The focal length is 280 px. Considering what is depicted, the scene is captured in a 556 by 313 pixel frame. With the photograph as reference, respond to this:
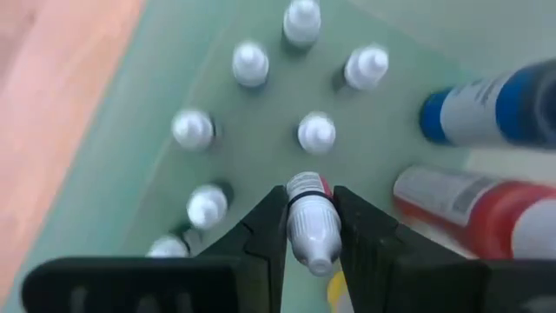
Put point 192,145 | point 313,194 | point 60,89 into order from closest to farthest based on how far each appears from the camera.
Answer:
point 313,194, point 192,145, point 60,89

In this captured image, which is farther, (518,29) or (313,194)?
(518,29)

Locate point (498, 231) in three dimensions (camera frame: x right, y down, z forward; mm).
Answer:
(78, 26, 99)

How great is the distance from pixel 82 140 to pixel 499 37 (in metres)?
0.26

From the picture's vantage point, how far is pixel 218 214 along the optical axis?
0.13 m

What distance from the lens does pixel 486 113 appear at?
12.3 centimetres

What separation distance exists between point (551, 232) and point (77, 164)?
0.22 metres

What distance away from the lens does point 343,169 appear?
0.562 feet

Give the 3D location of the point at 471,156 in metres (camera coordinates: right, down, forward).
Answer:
(0.121, 0.000, 0.173)

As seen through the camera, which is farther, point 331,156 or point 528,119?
point 331,156

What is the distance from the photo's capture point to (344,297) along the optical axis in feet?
0.55

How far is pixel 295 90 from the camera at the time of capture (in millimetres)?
169

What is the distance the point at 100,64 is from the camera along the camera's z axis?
0.16m

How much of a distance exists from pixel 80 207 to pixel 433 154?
0.704ft

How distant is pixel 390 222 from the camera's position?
0.240 ft

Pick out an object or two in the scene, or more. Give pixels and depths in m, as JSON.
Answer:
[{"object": "red-bodied bottle", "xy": [310, 220], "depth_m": 0.084}, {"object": "food coloring", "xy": [317, 133], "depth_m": 0.129}]

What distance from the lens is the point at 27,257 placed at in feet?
0.55

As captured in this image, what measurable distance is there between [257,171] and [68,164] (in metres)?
0.11
